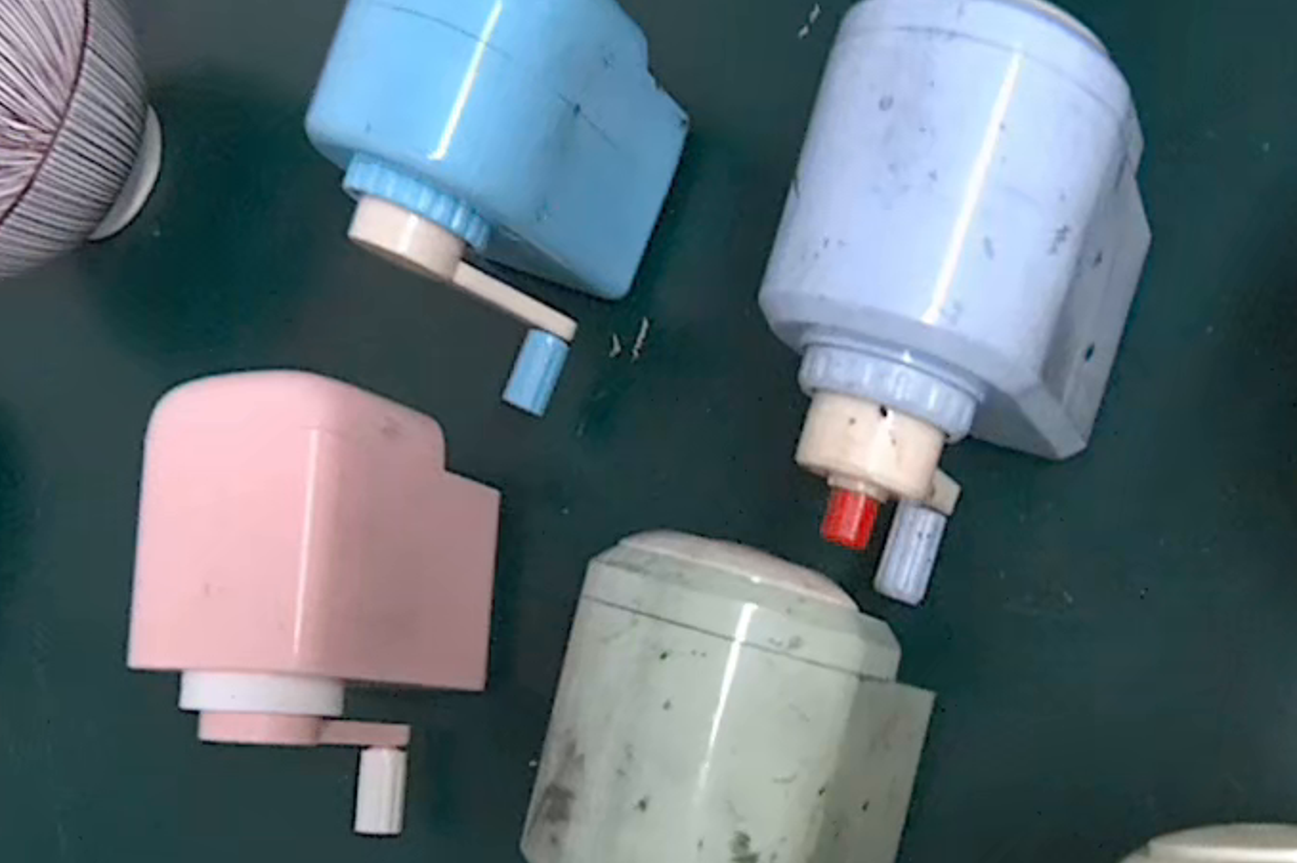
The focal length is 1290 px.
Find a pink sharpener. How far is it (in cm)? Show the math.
Pixel: (314, 571)
Edge pixels: (299, 745), (330, 380)
Apparent size = √((330 - 299)² + (745 - 380)²) = 366 px
True size ≈ 7.5 cm
Distance from the camera = focal length · true size / apparent size = 1290 · 7.5 / 366 = 26.4 cm
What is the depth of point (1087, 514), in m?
0.281
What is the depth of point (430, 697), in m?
0.342
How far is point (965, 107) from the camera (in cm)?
21.3
